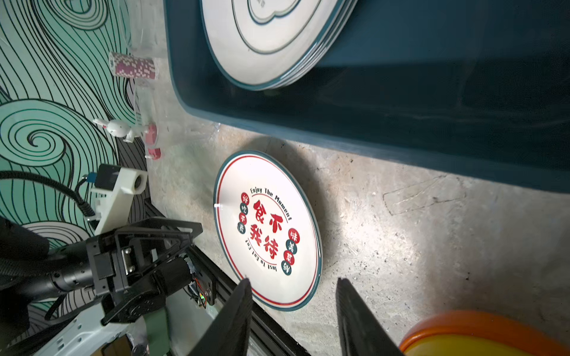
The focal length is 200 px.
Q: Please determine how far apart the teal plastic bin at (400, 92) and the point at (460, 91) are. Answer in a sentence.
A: Measured in 3D, the distance from the teal plastic bin at (400, 92) to the point at (460, 91) is 1.4 inches.
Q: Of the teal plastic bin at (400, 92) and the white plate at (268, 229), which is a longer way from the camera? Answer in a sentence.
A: Checking the teal plastic bin at (400, 92) against the white plate at (268, 229), the farther from the camera turns out to be the white plate.
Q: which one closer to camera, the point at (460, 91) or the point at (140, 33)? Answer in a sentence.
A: Weighing the point at (460, 91) against the point at (140, 33) for camera distance, the nearer is the point at (460, 91).
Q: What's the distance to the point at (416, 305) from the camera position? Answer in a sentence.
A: The point at (416, 305) has a depth from the camera of 6.9 inches.
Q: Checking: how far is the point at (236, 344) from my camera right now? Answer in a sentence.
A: In this image, the depth of the point at (236, 344) is roughly 2.4 inches.
